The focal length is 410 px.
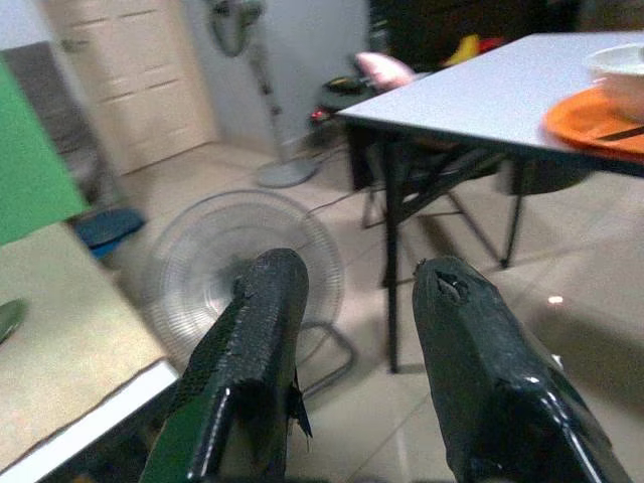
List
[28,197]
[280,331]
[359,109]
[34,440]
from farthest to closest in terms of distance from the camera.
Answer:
[359,109], [28,197], [34,440], [280,331]

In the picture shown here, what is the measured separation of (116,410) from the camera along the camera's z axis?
0.878 feet

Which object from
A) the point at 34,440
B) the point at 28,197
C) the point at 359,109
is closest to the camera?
the point at 34,440

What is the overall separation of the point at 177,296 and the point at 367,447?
510 millimetres

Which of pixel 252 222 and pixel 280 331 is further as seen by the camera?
pixel 252 222

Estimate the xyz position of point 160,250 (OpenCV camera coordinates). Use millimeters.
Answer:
(-327, 14, 804)

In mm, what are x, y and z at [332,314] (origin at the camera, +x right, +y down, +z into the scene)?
(12, 169, 973)

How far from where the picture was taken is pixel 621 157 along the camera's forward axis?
39.2 centimetres

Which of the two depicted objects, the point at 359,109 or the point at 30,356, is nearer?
the point at 30,356

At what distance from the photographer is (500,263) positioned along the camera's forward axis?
120.1 cm

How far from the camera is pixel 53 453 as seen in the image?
0.25 meters

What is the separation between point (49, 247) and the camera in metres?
0.46

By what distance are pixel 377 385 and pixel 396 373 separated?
5.7 centimetres

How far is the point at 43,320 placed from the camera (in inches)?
14.02

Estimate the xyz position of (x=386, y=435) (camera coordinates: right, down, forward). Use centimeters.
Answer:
(12.8, 41.7, 89.2)

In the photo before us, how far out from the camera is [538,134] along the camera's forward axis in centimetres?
47.2

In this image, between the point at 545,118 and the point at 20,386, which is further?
the point at 545,118

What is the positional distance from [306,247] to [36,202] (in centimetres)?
54.4

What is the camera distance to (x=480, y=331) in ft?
0.22

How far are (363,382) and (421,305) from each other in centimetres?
97.3

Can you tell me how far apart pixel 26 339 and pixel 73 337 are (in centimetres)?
4.5

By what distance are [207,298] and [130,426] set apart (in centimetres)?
57.3

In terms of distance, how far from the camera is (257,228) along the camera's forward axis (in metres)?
0.88
